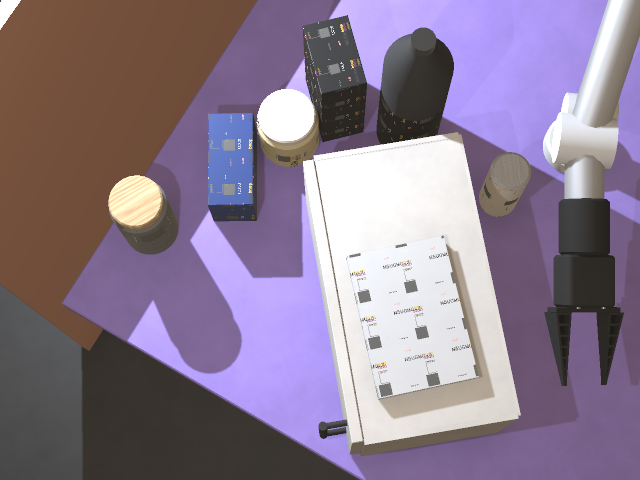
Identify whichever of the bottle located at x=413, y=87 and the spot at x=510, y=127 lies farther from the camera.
I'd go with the spot at x=510, y=127.
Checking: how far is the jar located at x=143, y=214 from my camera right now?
Maybe 4.8 feet.
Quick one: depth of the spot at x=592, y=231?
Around 4.4 feet.
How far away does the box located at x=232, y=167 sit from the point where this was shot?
Close to 5.1 feet.
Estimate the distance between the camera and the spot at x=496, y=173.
Estimated at 4.9 feet.
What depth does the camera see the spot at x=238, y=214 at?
Around 5.2 feet.
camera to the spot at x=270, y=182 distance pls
Estimated at 5.4 feet.
